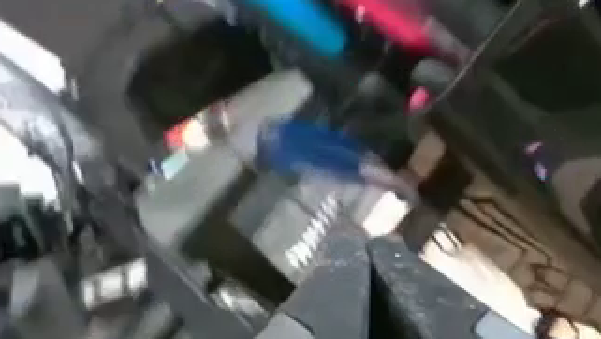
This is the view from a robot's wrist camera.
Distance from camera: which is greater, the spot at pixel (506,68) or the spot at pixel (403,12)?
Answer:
the spot at pixel (403,12)
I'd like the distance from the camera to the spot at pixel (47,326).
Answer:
~38.4 cm
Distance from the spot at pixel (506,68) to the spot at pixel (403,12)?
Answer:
~6.0 cm
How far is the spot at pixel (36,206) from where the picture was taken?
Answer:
~42.7 cm
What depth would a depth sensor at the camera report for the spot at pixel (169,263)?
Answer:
~41.6 cm
